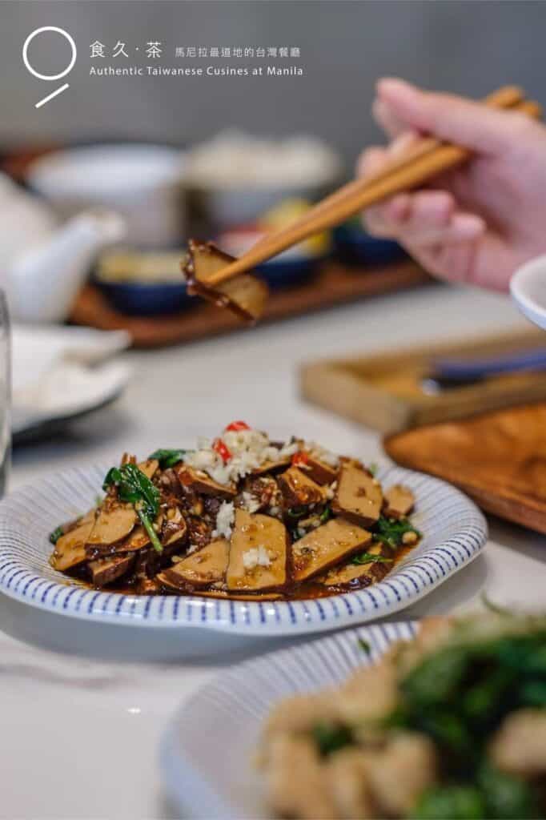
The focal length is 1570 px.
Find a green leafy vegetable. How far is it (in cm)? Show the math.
Position in the image: (137, 496)
Edge pixels: (118, 467), (162, 550)
Span in the image = sqrt((162 - 118)^2 + (550 - 467)^2) = 94 px
Real span: about 4.3 cm
Distance = focal length * real span / span in the image = 1570 * 4.3 / 94 = 71.8 cm
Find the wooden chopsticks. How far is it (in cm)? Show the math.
Position in the image: (372, 189)
Edge pixels: (207, 282), (530, 100)
Span in the image = sqrt((530 - 207)^2 + (282 - 100)^2) = 371 px
Real span: about 19.9 cm
Distance = focal length * real span / span in the image = 1570 * 19.9 / 371 = 84.2 cm
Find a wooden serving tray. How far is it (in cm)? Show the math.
Position in the image: (277, 304)
Edge pixels: (73, 321), (430, 277)
Span in the image = sqrt((430 - 73)^2 + (321 - 277)^2) = 360 px
Real span: about 26.4 cm
Distance = focal length * real span / span in the image = 1570 * 26.4 / 360 = 115.1 cm
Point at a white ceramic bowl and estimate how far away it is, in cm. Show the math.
Position in the image: (118, 186)
Edge pixels: (31, 164), (180, 203)
Span in the image = sqrt((180 - 31)^2 + (203 - 164)^2) = 154 px
Real span: about 12.4 cm
Distance = focal length * real span / span in the image = 1570 * 12.4 / 154 = 126.4 cm
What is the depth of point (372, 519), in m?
0.718
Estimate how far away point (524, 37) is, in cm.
168.9
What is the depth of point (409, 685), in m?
0.565
